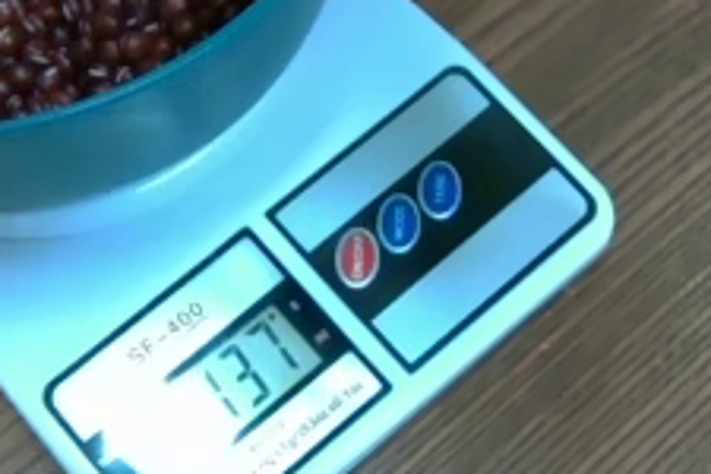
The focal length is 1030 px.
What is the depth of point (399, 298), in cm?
25.9
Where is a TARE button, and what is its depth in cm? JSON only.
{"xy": [358, 260], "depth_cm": 26.1}
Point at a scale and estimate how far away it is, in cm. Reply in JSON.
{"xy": [216, 320], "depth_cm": 25.7}
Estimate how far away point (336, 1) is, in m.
0.283
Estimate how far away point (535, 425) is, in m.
0.262
